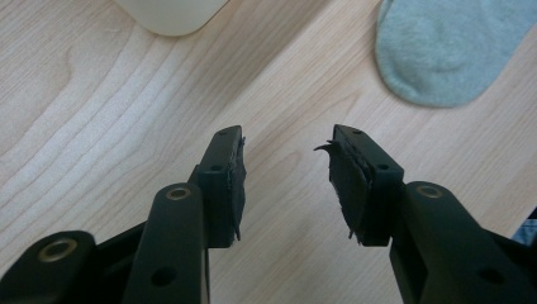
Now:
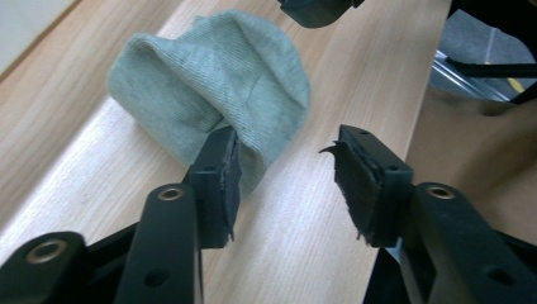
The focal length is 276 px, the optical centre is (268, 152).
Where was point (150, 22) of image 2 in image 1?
out of view
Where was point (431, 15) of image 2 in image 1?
out of view
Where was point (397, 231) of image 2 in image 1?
on the gripper
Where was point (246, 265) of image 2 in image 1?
[486, 90]
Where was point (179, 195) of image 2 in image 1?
on the gripper
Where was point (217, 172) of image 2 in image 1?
on the gripper
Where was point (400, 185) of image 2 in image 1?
on the gripper
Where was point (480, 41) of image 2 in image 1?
out of view
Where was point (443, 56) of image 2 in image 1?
out of view
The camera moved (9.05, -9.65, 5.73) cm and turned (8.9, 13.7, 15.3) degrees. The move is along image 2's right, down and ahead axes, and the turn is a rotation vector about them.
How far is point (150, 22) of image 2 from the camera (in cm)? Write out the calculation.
Same point in image 1: out of view, so can't triangulate
Depth ≈ 16.2 cm
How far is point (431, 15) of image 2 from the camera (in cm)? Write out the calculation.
Same point in image 1: out of view, so can't triangulate
Depth ≈ 22.7 cm
